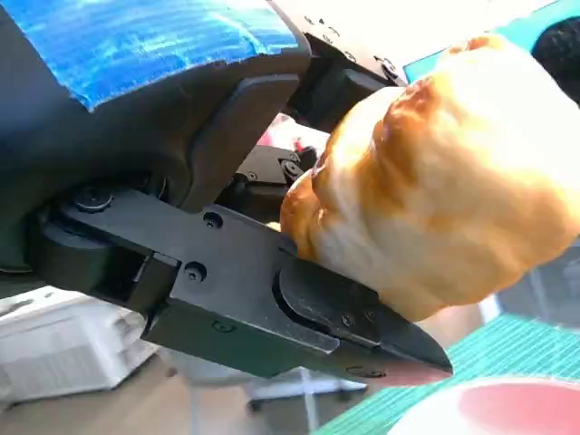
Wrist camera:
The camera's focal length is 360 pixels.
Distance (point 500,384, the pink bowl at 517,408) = 0.02 m
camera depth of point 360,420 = 0.43 m
